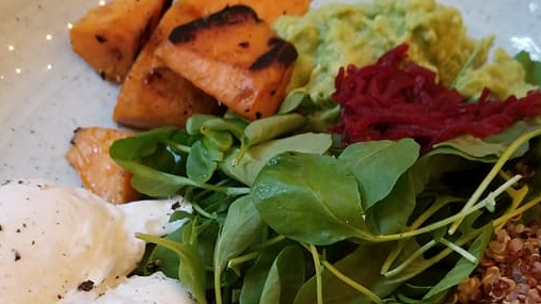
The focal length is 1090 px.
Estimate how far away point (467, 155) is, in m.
0.293
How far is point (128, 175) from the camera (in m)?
0.332
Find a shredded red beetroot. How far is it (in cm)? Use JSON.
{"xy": [418, 104], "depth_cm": 31.5}
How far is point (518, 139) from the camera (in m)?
0.302
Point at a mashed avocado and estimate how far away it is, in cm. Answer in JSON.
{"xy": [388, 31], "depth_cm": 34.3}
